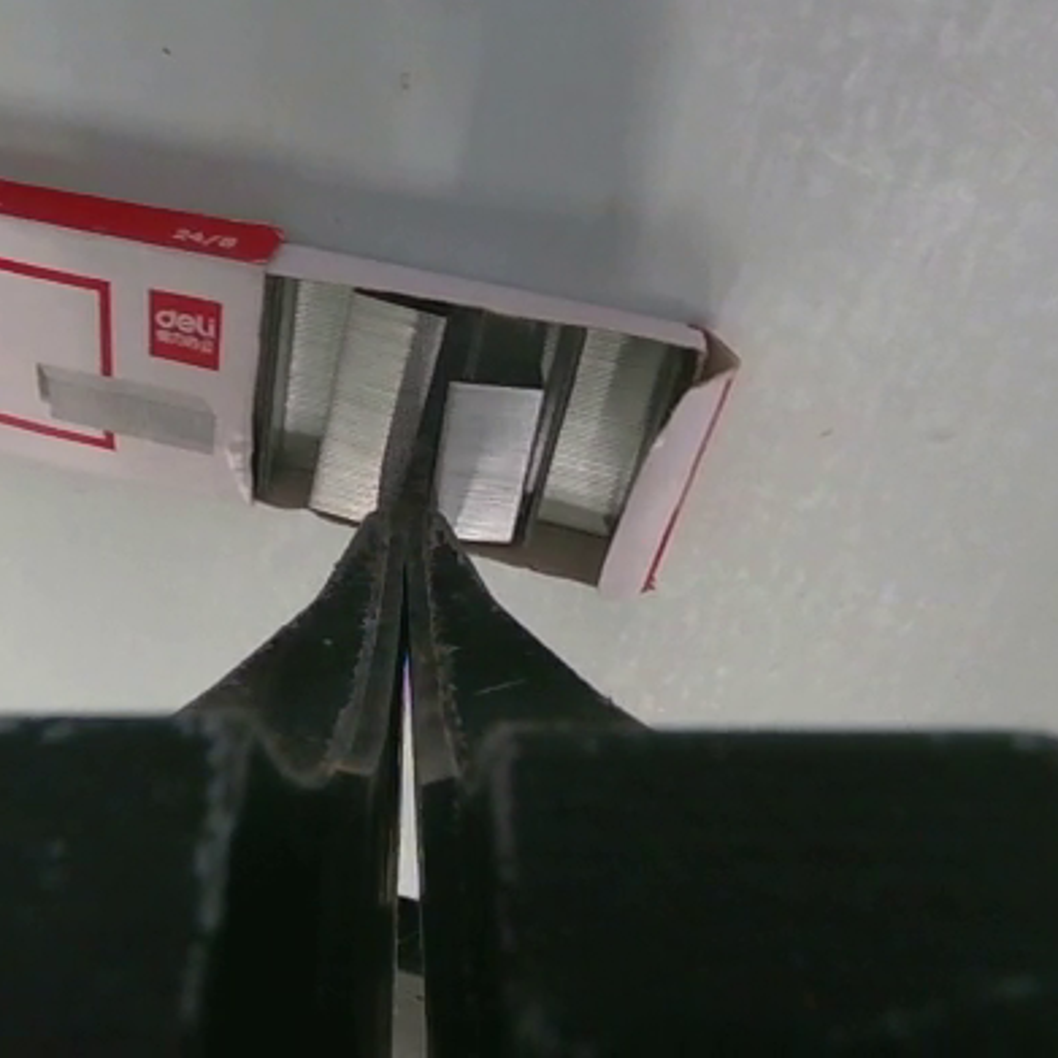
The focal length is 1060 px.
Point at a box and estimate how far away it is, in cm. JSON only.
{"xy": [69, 328], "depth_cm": 14.2}
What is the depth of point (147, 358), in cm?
14.2
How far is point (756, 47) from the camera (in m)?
0.116
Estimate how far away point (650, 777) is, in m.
0.033
